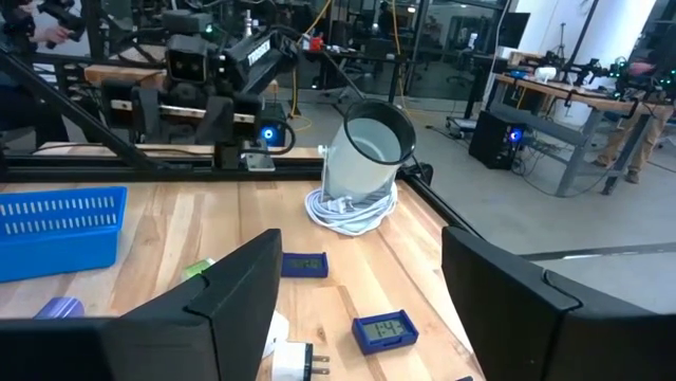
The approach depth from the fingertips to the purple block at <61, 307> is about 6 in.
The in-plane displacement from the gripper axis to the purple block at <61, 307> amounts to 10 in to the left and 6 in down.
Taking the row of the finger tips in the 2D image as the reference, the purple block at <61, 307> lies below it.
